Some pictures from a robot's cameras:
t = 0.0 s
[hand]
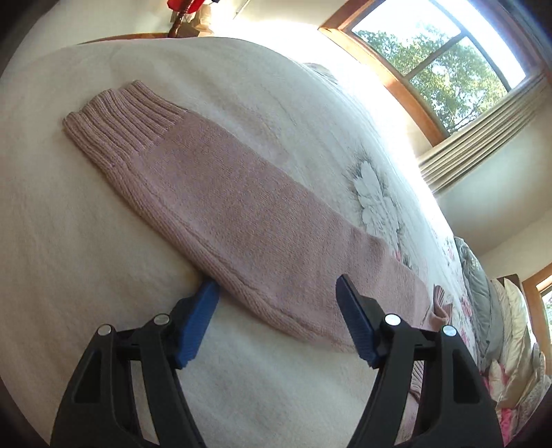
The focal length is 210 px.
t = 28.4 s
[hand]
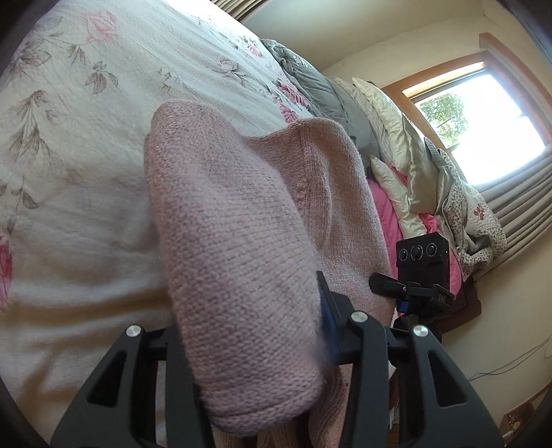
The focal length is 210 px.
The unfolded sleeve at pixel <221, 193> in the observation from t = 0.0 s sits 145 millimeters from the camera.
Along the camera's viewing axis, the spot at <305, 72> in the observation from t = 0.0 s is 343 millimeters out.
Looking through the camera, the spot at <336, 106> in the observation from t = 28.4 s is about 846 millimeters away.
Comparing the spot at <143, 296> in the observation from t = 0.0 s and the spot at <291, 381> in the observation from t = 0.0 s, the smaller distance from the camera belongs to the spot at <143, 296> in the observation from t = 0.0 s.
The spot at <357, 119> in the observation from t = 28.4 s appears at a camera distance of 840 millimeters.
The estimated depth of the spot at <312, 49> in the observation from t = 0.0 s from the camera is 1322 millimeters.
